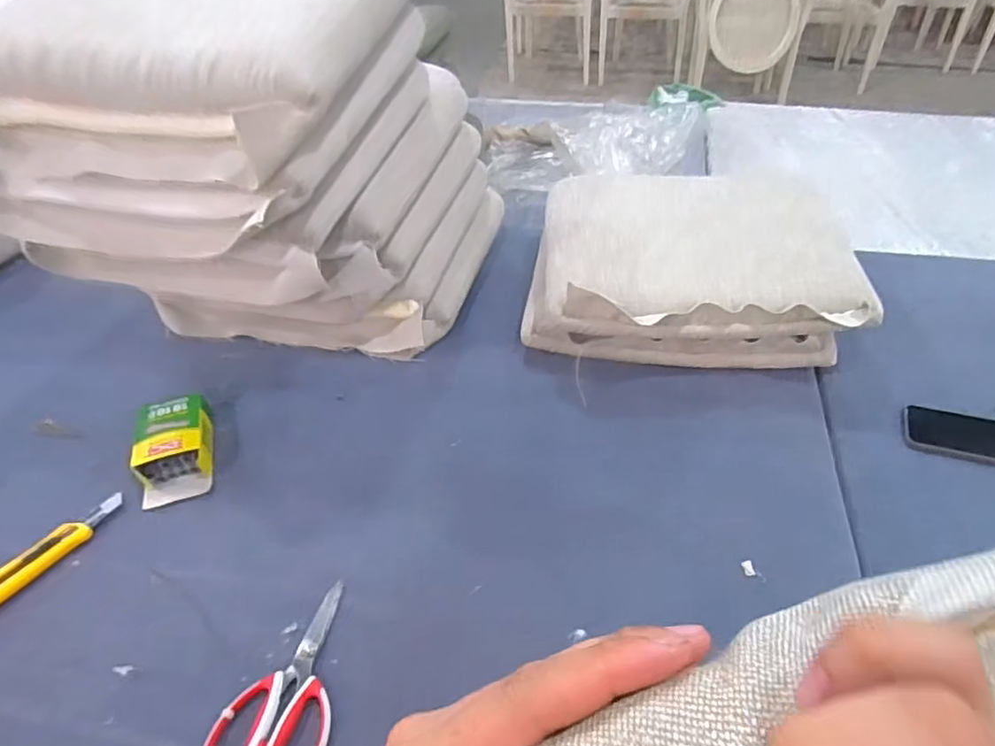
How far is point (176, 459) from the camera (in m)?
0.729
